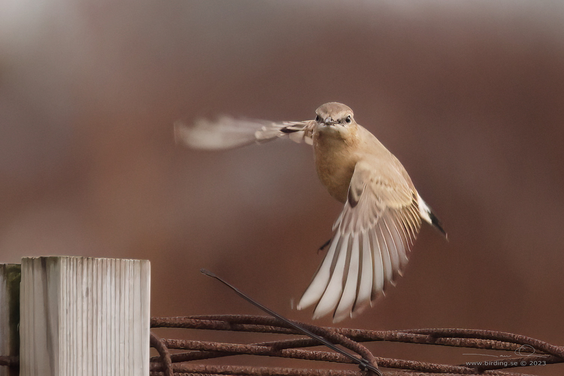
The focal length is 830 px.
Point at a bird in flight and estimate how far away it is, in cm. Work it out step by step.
Location: (352, 185)
Endpoints: (260, 120), (400, 275)
Size in the image = sqrt((400 - 260)^2 + (275 - 120)^2) = 209 px
Physical size: about 12.2 cm
Depth = focal length * physical size / size in the image = 830 * 12.2 / 209 = 48.4 cm
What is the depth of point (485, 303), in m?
0.63
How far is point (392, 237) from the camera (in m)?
0.48
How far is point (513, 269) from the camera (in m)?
0.64
